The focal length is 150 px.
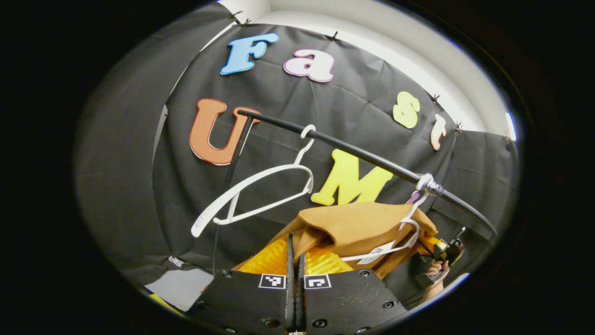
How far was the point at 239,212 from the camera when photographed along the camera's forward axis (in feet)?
1.962

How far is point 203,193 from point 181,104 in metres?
0.473

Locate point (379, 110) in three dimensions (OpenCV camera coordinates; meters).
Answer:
(0.377, -0.307, 0.549)

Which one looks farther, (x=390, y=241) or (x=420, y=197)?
(x=420, y=197)

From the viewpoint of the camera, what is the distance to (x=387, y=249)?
0.633 ft

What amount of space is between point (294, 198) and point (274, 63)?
0.667 meters

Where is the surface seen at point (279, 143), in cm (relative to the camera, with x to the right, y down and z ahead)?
(-6.5, -11.7, 54.9)

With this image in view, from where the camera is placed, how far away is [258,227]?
2.046 feet

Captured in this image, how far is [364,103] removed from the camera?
1.774 feet

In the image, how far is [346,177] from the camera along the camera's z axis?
58.5cm

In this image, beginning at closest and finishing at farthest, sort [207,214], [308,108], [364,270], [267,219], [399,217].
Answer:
1. [364,270]
2. [207,214]
3. [399,217]
4. [308,108]
5. [267,219]

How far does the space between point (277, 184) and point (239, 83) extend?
0.506 m

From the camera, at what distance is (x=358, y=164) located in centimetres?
57.5

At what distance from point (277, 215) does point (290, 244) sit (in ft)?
1.739

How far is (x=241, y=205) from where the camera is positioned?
0.592m

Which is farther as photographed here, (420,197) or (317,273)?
(420,197)

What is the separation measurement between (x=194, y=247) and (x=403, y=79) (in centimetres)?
174.7

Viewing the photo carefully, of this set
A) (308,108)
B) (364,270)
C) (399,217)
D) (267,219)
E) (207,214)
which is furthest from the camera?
(267,219)

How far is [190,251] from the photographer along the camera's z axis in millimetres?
703

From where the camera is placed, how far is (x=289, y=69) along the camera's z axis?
0.487 metres

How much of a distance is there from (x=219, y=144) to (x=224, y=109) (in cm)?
16.3

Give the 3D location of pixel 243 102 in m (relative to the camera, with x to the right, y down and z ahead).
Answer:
(-0.212, -0.306, 0.506)

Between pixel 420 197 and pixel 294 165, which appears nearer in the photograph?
pixel 294 165
